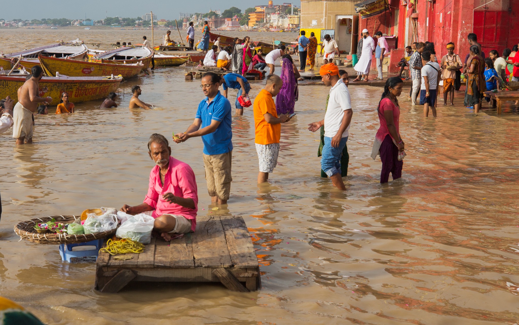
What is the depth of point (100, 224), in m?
4.242
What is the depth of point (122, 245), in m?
4.012
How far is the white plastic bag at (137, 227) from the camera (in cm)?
412.9
